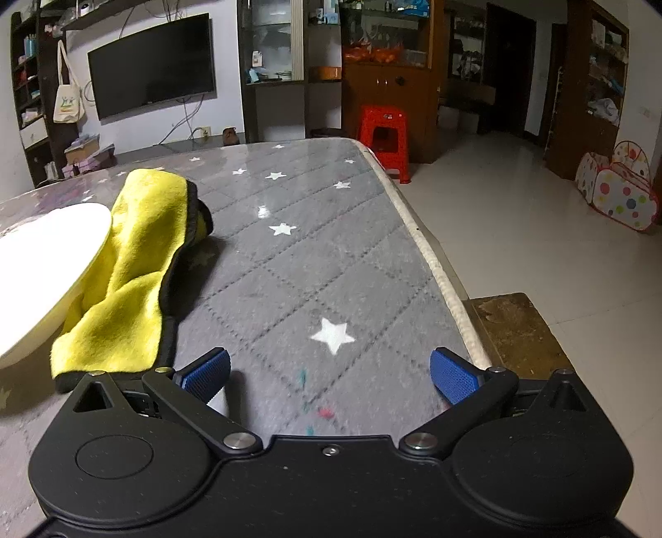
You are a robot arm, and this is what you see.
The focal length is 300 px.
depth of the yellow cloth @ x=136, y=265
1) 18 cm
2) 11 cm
1
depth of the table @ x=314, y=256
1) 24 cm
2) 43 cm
1
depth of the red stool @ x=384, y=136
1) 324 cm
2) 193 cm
2
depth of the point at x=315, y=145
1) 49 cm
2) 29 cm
1
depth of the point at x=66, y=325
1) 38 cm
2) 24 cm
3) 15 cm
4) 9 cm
3
